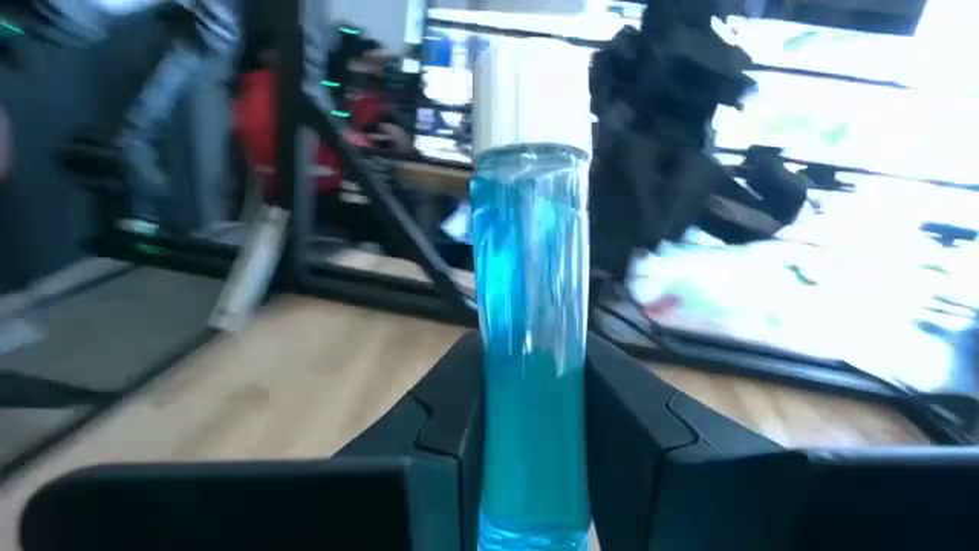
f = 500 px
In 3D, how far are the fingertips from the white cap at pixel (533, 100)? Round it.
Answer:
5 centimetres
